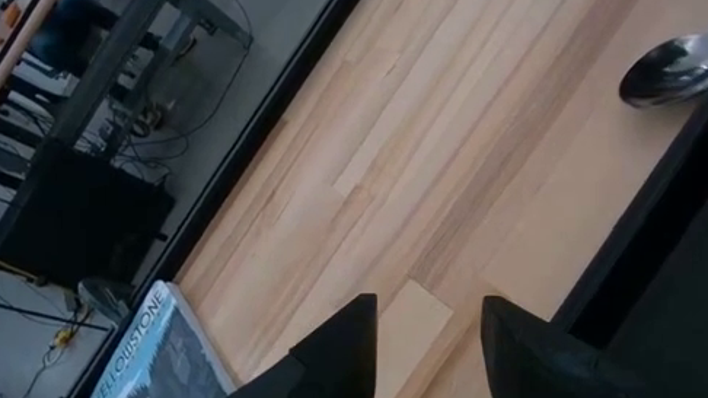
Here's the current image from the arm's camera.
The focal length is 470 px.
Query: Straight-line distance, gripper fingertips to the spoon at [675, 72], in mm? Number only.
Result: 225
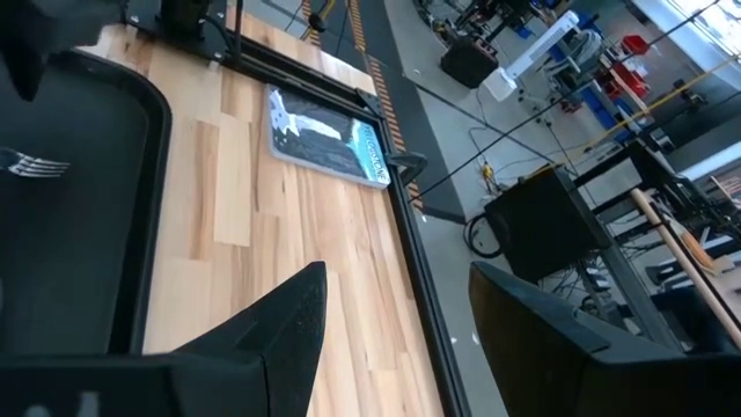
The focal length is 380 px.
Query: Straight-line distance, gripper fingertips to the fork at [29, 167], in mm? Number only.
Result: 398
